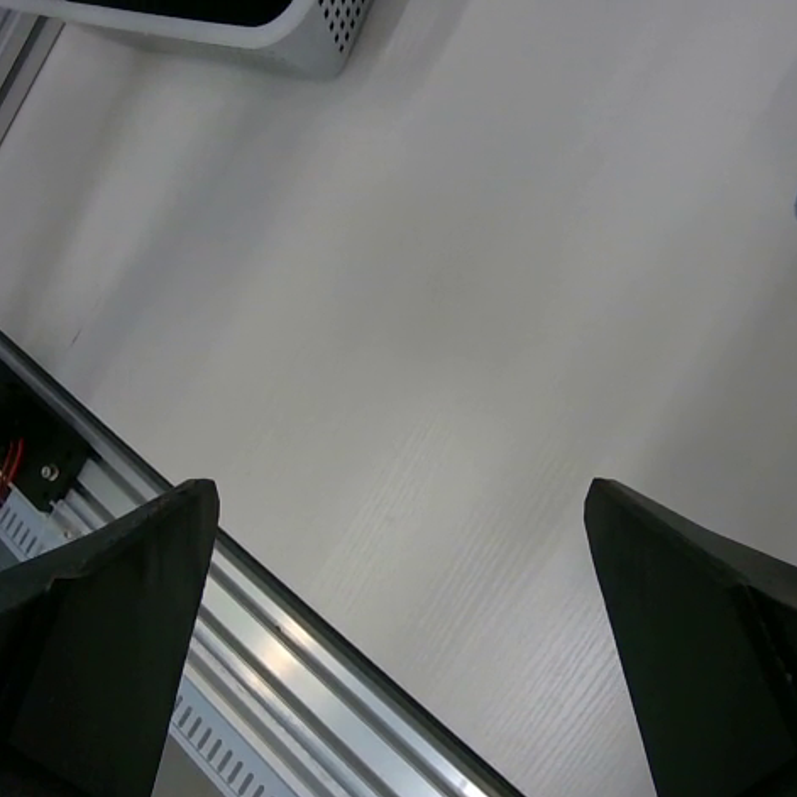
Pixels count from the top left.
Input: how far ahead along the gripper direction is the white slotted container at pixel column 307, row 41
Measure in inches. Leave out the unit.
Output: 15.6
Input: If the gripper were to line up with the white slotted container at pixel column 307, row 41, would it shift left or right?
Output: left
